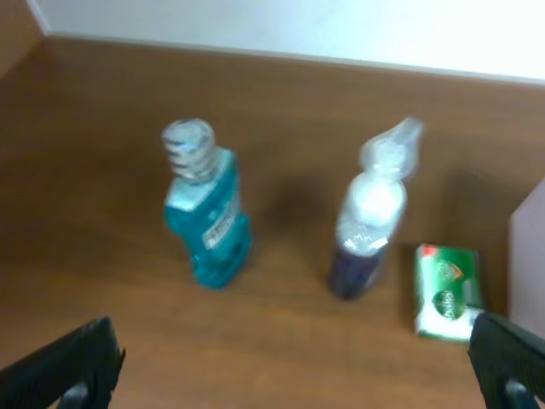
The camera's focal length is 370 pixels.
Given 50 centimetres, is the surface at column 273, row 365 nearer the camera than that?
(a) No
(b) Yes
(b)
Checking: how far is the surface at column 385, row 63 from my camera right now?
(a) 58.1 centimetres
(b) 28.1 centimetres
(a)
Estimate the distance between the camera and the surface at column 181, row 381.
(a) 17.9 centimetres
(b) 31.9 centimetres
(b)
